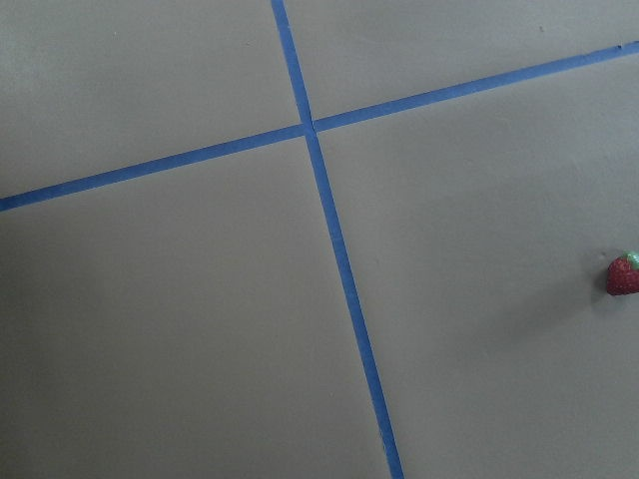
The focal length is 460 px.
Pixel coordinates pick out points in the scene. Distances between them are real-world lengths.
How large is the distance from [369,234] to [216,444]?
0.208m

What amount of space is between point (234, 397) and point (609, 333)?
0.306 m

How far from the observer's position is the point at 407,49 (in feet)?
1.247

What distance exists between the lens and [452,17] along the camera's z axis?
38.1 cm

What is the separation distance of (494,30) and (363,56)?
0.110 m

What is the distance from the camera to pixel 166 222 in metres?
0.373

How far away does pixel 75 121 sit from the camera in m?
0.374

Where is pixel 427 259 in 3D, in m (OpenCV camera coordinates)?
(0.087, 0.014, 0.375)

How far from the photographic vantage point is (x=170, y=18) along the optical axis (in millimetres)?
378

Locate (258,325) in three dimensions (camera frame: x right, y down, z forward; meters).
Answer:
(-0.049, 0.067, 0.371)

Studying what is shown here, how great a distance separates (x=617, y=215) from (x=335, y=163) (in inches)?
9.17

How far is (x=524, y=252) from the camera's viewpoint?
0.376 meters

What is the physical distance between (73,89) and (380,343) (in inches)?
12.70

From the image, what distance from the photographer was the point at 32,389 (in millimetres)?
367

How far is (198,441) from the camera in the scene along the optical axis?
36.8 centimetres

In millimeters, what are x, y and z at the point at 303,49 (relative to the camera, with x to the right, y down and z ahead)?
(-14, -157, 379)

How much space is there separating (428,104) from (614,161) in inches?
6.25

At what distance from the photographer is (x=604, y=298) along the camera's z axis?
375 millimetres
